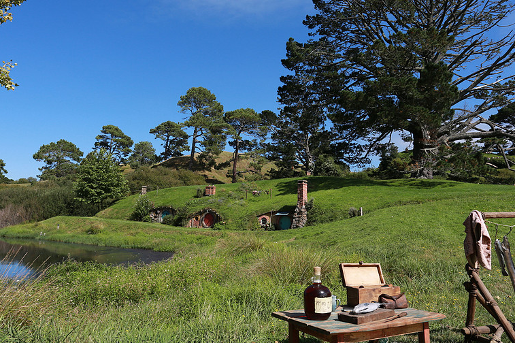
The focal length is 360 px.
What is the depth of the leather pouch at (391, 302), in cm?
383.6
